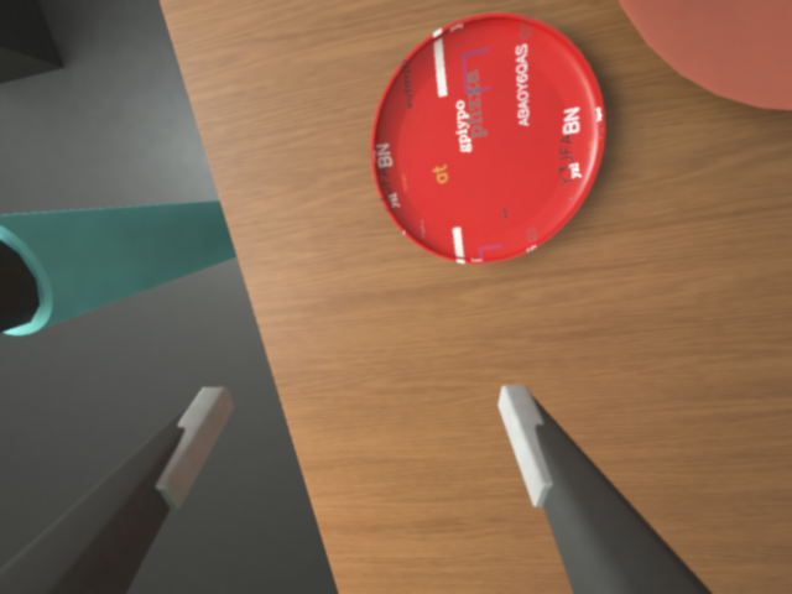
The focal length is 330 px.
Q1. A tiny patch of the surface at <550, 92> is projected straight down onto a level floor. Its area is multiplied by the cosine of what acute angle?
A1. 1°

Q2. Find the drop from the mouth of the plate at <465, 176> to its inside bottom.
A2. 0.3 in

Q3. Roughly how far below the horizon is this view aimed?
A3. 71°

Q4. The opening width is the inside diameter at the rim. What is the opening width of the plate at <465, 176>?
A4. 5.1 in

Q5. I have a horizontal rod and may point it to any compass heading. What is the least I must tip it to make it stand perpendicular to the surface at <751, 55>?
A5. 72°

